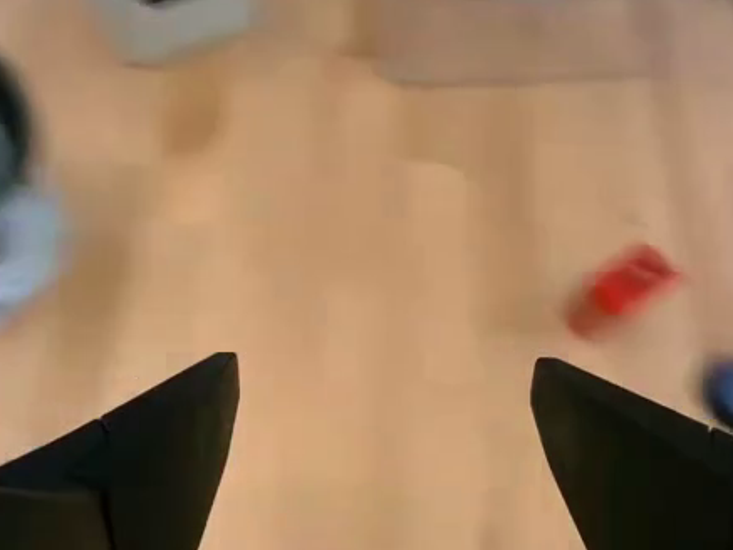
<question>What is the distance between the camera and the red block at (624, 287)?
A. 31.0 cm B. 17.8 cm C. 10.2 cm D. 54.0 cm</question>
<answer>A</answer>
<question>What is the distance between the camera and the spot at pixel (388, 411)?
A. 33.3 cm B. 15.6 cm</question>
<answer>A</answer>
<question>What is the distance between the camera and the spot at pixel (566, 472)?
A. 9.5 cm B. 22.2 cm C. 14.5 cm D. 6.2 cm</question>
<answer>A</answer>
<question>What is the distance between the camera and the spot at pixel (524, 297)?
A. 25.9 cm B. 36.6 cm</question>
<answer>B</answer>
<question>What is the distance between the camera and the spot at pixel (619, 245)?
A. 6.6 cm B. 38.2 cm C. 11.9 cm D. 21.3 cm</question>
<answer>B</answer>
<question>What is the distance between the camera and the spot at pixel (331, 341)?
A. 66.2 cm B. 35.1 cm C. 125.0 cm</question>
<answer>B</answer>
